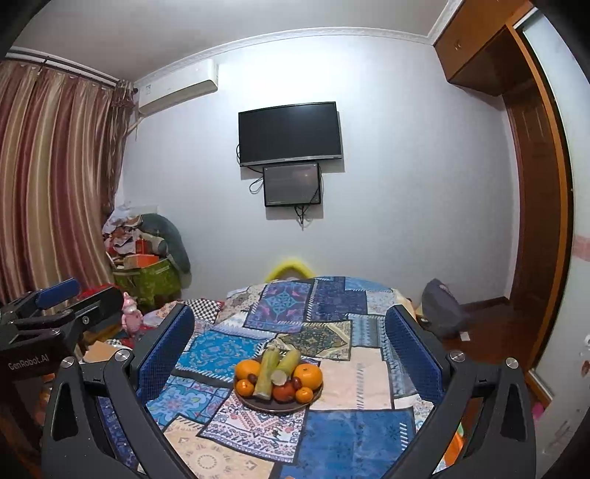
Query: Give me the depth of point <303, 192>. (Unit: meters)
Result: 1.529m, roughly.
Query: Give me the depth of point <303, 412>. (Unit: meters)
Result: 0.354m, roughly.
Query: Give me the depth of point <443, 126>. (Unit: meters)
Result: 1.322m, roughly.
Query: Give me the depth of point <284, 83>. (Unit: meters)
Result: 1.469m, roughly.
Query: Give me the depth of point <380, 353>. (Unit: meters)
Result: 0.559m, roughly.
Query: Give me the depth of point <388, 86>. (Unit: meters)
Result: 1.341m, roughly.
